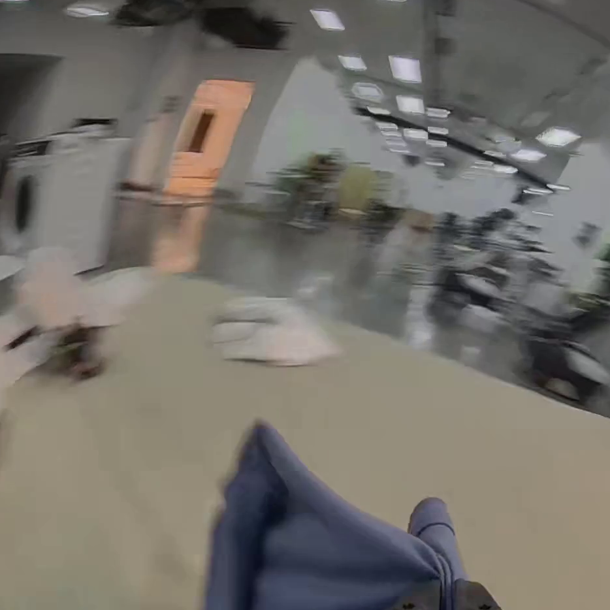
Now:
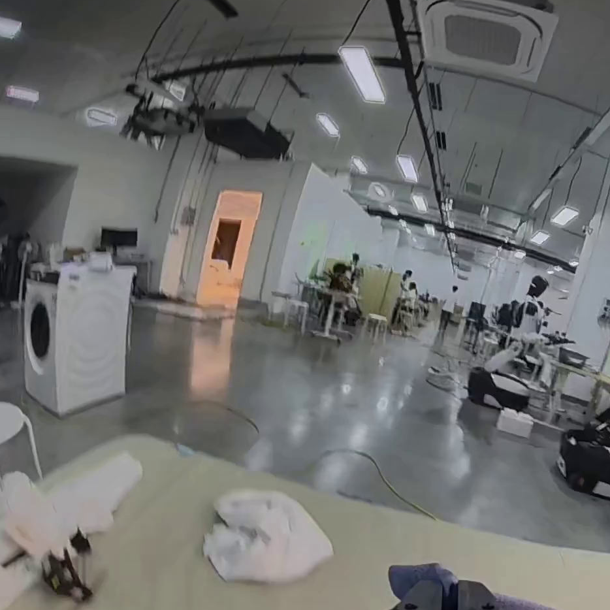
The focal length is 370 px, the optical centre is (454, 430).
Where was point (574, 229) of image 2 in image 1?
[563, 151]
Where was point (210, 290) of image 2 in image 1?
[177, 182]
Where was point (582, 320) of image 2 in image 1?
[557, 236]
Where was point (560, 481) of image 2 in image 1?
[519, 376]
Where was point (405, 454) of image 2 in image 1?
hidden
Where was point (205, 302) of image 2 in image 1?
[172, 191]
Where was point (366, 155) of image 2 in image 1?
[363, 54]
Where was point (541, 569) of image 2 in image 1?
[516, 400]
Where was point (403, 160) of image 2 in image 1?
[401, 62]
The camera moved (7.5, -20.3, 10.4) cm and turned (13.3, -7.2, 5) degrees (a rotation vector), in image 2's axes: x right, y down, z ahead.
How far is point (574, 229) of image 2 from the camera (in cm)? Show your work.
In image 1: (563, 151)
Lens distortion: too large to triangulate
Estimated depth: about 632.5 cm
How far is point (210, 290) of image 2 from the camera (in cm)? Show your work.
In image 1: (177, 182)
Lens distortion: too large to triangulate
Estimated depth: about 564.3 cm
